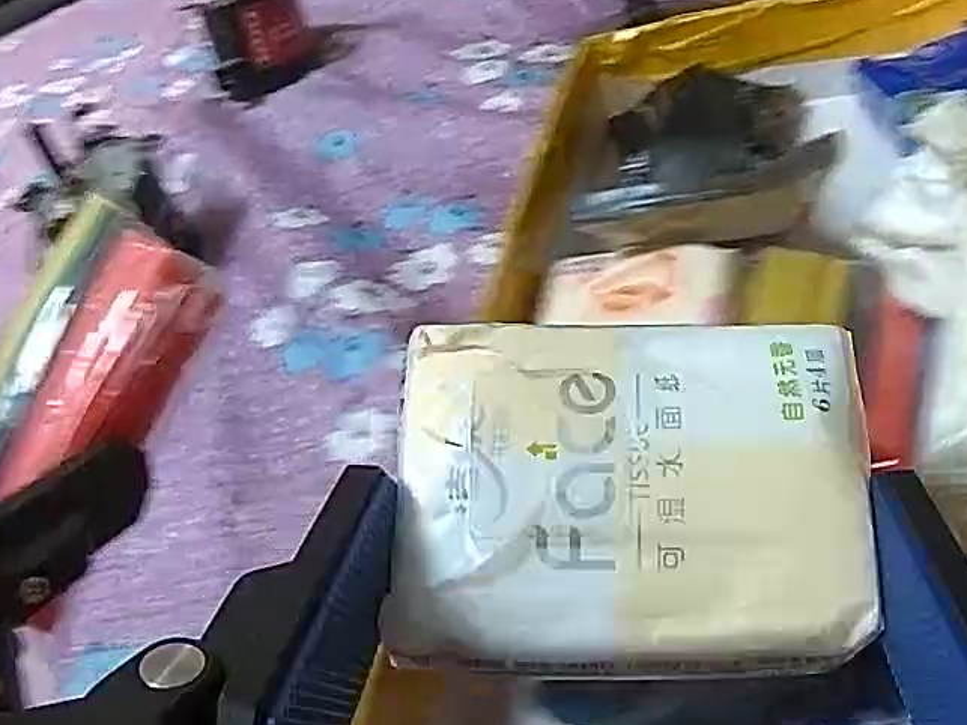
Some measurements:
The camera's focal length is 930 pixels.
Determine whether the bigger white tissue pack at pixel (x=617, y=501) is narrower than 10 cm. Yes.
